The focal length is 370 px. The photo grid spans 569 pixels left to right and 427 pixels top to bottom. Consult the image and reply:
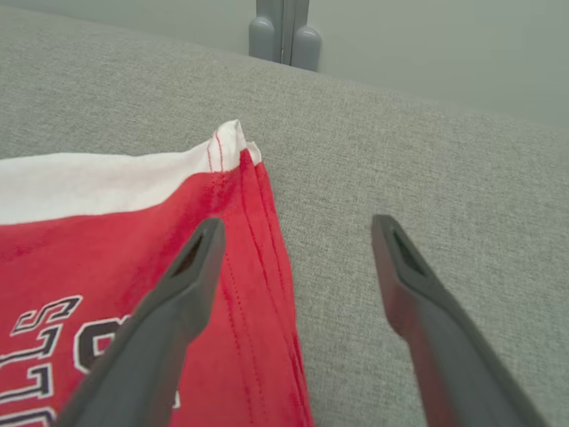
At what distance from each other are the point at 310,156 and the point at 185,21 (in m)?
0.466

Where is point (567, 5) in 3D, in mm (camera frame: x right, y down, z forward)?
(315, -231, 389)

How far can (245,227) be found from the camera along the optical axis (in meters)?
0.164

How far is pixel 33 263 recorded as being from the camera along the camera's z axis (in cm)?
14.5

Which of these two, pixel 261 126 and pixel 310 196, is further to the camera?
pixel 261 126

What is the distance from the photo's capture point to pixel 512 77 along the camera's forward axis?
1.547ft

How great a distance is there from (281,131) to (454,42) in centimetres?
37.0

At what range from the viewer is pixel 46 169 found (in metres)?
0.160

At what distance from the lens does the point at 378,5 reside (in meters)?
0.452

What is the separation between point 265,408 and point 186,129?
14.8 cm

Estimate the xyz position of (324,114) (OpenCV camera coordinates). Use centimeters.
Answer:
(2.6, -6.2, 22.9)

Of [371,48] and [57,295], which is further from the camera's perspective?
[371,48]

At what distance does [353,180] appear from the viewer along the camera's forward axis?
0.197 meters

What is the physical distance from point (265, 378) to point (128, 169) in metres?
0.106

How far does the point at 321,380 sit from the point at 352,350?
17mm

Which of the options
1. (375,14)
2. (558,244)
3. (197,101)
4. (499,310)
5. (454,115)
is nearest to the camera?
(499,310)

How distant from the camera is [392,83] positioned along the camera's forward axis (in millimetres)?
531

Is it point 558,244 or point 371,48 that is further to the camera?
point 371,48

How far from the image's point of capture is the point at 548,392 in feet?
0.478

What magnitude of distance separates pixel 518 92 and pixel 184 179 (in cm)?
50.5

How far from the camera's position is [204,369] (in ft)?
0.420

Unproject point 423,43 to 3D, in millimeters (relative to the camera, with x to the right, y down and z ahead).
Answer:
(183, -223, 473)

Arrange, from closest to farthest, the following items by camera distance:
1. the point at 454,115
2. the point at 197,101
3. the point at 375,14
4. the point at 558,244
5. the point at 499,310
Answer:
the point at 499,310 → the point at 558,244 → the point at 197,101 → the point at 454,115 → the point at 375,14
